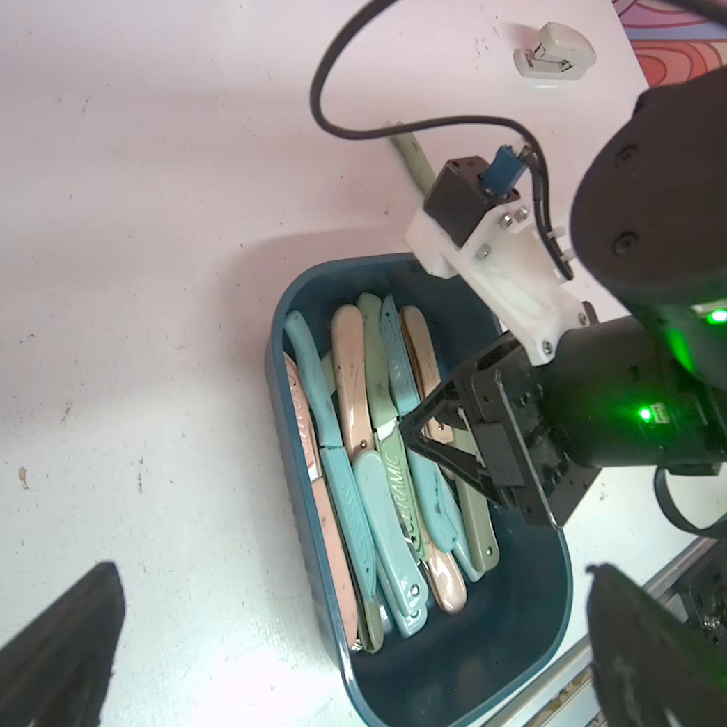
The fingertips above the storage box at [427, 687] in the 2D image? yes
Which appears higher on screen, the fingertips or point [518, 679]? the fingertips
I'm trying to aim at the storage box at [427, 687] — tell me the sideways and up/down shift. right by 2in / down by 8in
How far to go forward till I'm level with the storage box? 3in
